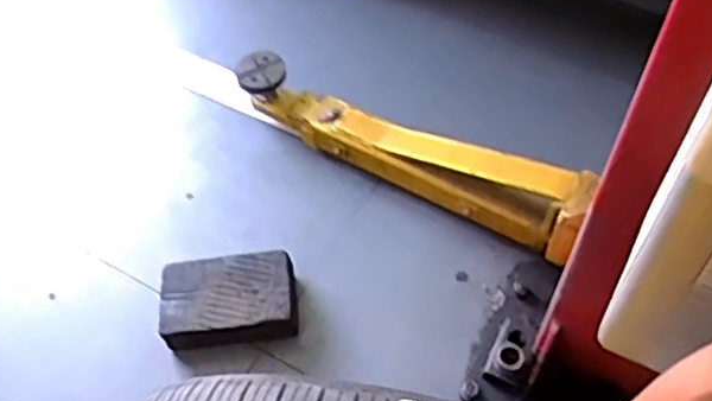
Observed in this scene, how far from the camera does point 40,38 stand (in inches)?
95.51

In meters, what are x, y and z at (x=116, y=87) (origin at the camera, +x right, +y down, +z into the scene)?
(-0.705, -0.334, 2.163)

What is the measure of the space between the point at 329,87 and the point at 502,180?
1.10 meters

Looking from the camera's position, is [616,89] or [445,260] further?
[616,89]

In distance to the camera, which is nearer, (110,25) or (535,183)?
(535,183)

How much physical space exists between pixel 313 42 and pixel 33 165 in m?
0.91

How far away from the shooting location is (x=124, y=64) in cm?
229.8

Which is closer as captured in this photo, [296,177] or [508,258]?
[508,258]

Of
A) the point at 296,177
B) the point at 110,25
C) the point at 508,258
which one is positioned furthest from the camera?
the point at 110,25

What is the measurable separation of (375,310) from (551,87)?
0.83 m

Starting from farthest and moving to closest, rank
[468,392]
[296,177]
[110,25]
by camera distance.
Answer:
1. [110,25]
2. [296,177]
3. [468,392]

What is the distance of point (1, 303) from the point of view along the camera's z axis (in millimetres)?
1565

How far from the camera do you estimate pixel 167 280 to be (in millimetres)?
1473

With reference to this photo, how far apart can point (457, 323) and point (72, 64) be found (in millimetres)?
1558

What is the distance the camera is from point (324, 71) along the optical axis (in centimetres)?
236.2

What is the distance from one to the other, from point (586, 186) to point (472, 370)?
0.40m

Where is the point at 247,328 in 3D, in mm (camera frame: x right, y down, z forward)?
(-210, 247, 1420)

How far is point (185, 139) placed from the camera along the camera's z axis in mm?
1809

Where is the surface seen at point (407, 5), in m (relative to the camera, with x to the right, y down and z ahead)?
(0.142, -0.537, 2.021)

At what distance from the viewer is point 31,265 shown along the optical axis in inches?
63.82

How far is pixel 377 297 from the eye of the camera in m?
1.53

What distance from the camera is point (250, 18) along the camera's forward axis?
2336 mm

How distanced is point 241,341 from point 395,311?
323 millimetres
